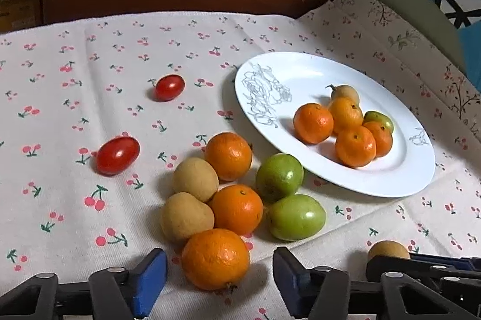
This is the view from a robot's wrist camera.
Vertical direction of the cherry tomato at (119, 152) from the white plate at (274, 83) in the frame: down
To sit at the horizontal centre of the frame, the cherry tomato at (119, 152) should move right.
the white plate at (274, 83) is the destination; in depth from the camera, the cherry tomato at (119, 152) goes farther
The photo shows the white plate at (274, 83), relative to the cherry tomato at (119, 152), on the right.
